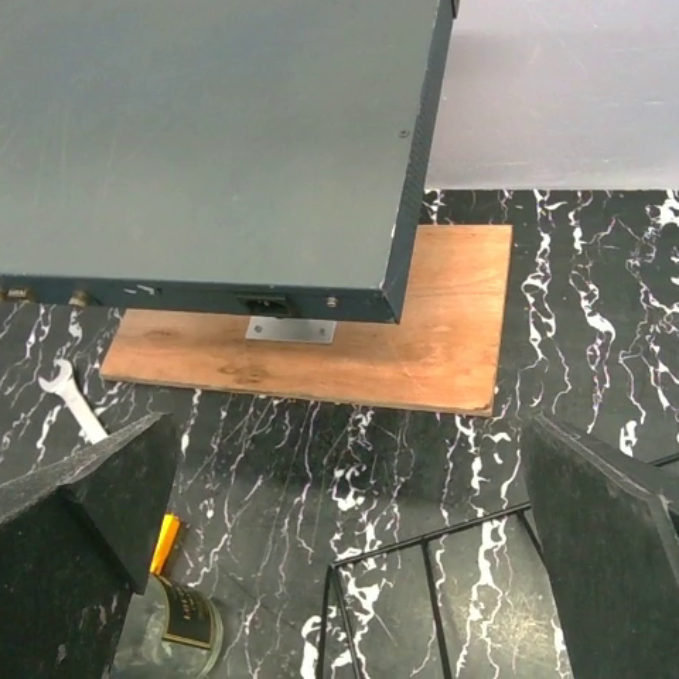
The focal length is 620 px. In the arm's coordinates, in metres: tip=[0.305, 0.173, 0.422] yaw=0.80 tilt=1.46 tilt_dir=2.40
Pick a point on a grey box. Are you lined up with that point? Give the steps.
Grey box: at (149, 154)
Going straight down, the gripper lands at: (474, 644)
Offset right in the picture ≈ -0.147 m
Offset up in the picture ≈ 0.246 m
Picture right, in the arm's axes = (cos(yaw), sin(yaw)) = (cos(0.80), sin(0.80)) = (0.697, 0.717)
Picture up, in the arm's axes = (-sin(yaw), cos(yaw)) = (-0.717, 0.697)
Move = offset right × picture right + offset up × picture up = -0.147 × (0.697, 0.717) + 0.246 × (-0.717, 0.697) = (-0.279, 0.066) m
New position = tip + move = (0.305, 0.173) + (-0.279, 0.066) = (0.026, 0.239) m
Length of the move = √((-0.279)² + 0.066²) = 0.287 m
Lined up (within 0.02 m)? 0.287 ≥ 0.02, so no
